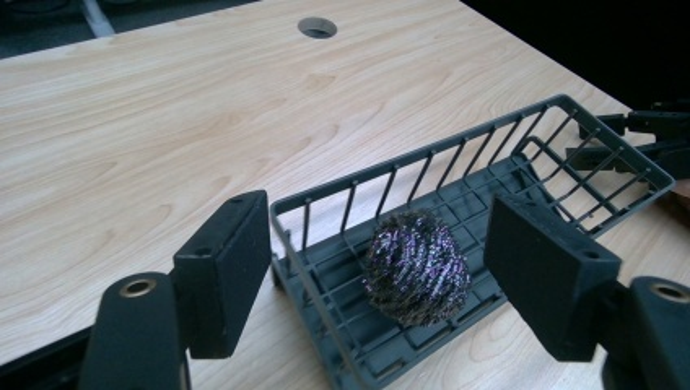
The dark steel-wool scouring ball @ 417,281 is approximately five centimetres in width.
